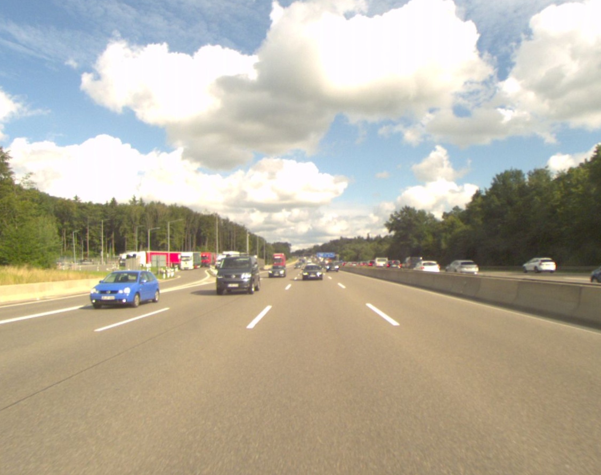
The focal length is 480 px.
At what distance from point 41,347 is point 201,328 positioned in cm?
374

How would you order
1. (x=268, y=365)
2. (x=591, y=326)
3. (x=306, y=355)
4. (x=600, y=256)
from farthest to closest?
(x=600, y=256)
(x=591, y=326)
(x=306, y=355)
(x=268, y=365)

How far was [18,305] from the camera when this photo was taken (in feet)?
73.5

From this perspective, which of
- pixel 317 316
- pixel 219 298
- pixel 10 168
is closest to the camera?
pixel 317 316

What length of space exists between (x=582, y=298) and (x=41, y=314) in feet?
56.9

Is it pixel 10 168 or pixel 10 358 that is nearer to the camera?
pixel 10 358

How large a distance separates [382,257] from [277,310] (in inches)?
2204

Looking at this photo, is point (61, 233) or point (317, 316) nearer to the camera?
point (317, 316)

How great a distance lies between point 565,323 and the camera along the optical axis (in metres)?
11.6

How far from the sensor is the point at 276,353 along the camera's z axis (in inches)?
350

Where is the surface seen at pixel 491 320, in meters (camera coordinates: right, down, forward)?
(5.06, 2.23, 12.59)

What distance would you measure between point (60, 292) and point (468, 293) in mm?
22360

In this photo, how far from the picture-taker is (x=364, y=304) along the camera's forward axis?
1800 cm

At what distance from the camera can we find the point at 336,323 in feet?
42.1

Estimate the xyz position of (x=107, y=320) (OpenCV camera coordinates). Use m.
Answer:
(-5.92, 2.62, 14.95)

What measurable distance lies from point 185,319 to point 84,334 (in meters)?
3.38

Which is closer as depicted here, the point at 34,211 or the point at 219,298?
the point at 219,298

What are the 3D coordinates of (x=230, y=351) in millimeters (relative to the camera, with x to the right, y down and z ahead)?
(-1337, 2203, 9212)

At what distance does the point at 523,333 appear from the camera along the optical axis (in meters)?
10.2

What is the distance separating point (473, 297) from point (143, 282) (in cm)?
1289

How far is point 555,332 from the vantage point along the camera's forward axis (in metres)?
10.1

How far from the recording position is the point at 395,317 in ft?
44.9

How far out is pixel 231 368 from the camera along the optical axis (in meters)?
7.66
